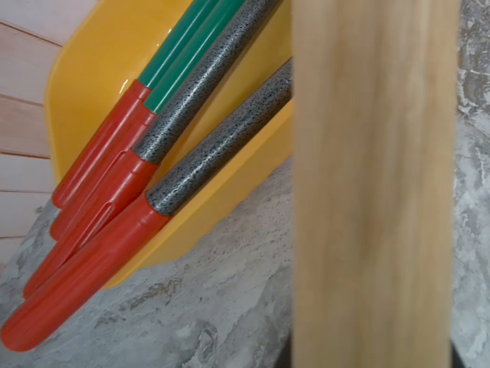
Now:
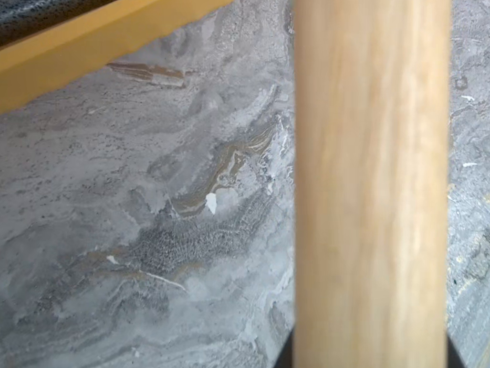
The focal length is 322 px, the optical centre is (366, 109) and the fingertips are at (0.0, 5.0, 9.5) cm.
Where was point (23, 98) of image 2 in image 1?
[264, 174]
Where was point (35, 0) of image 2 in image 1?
[253, 110]
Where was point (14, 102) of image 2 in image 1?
[260, 177]
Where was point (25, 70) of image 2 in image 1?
[257, 158]
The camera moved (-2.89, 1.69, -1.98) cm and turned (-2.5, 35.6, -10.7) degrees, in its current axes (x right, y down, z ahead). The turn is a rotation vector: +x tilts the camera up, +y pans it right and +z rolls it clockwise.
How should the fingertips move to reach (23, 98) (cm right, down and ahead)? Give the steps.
Match in image 1: (264, 174)
Lens distortion: small
Corrected for the turn = (264, 174) rotated by (2.5, -35.6, 10.7) degrees = (-79, 135)
Parallax in x = -79 - 23 = -102 px
Pixels from centre = -79 - 366 = -445 px
Depth = (focal length * move right - pixels from centre * move ahead) / parallax = (322 * (-2.89) - (-445) * (-1.98)) / (-102) = (-930.58 - 881.1) / (-102) = -1811.68 / (-102) = 17.8 cm
Right of the camera = (x - centre x) * depth / focal length = (23 - 366) * 17.8 / 322 = -19.0 cm
Down from the camera = (y - centre y) * depth / focal length = (98 - 109) * 17.8 / 322 = -0.6 cm
Offset = (right, down, depth) - fingertips = (-19.0, -0.6, 17.8) - (0.0, 5.0, 9.5) = (-19.0, -5.6, 8.3) cm
Would the fingertips close on that exact spot? no
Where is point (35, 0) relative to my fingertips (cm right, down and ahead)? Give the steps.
Match in image 1: (253, 110)
Lens distortion: small
Corrected for the turn = (253, 110) rotated by (2.5, -35.6, 10.7) degrees = (-86, 30)
Parallax in x = -86 - 35 = -121 px
Pixels from centre = -86 - 366 = -452 px
Depth = (focal length * move right - pixels from centre * move ahead) / parallax = (322 * (-2.89) - (-452) * (-1.98)) / (-121) = (-930.58 - 894.96) / (-121) = -1825.54 / (-121) = 15.1 cm
Right of the camera ~ -15.6 cm
Down from the camera ~ -4.8 cm
Offset = (right, down, depth) - fingertips = (-15.6, -4.8, 15.1) - (0.0, 5.0, 9.5) = (-15.6, -9.8, 5.6) cm
Would the fingertips close on that exact spot? no
